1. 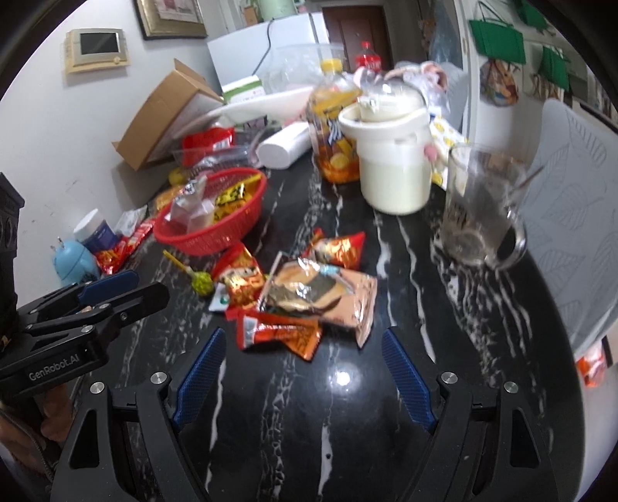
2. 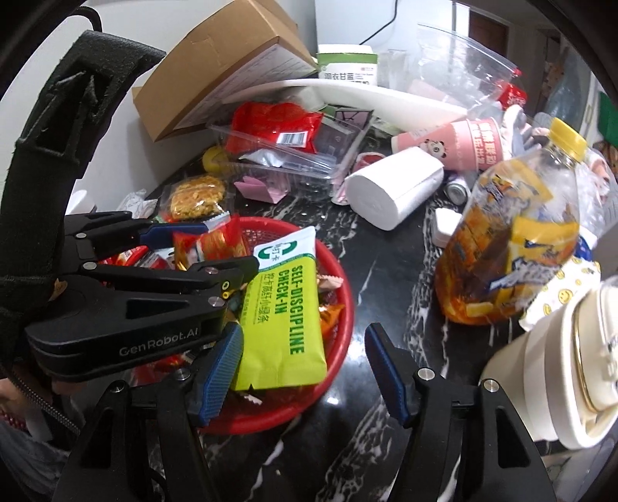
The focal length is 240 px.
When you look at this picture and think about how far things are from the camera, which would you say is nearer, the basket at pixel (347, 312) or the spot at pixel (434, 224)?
The basket at pixel (347, 312).

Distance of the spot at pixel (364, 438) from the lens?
Around 14.4 centimetres.

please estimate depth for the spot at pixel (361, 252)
Around 25.4 centimetres.

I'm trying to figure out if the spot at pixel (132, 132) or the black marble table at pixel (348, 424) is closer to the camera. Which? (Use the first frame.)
The black marble table at pixel (348, 424).

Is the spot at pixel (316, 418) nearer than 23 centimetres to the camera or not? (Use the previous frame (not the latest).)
Yes.

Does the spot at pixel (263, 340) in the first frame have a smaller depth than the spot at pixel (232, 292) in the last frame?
No.

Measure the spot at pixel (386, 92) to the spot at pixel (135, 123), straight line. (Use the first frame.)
Around 49.3 centimetres.

